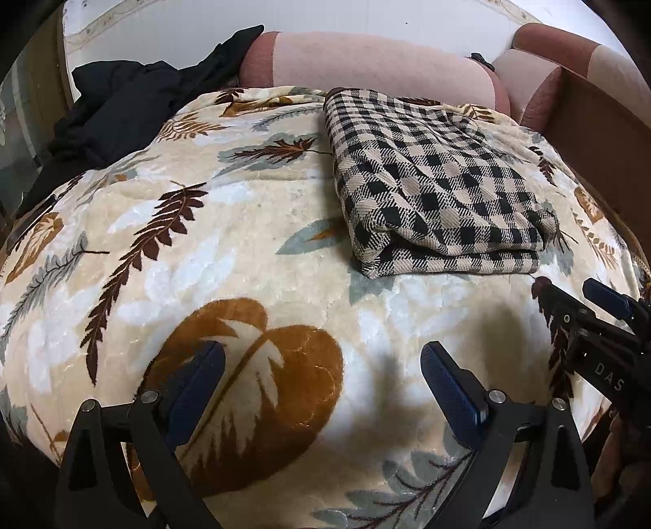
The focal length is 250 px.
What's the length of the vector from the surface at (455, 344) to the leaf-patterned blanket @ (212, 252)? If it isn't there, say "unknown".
Just about 18.6 centimeters.
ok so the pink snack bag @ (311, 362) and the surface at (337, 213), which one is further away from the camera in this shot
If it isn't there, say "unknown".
unknown
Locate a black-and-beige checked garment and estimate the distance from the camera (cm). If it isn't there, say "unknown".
(440, 191), 16.6 centimeters
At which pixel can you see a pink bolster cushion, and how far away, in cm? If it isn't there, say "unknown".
(366, 61), 44.6 centimeters
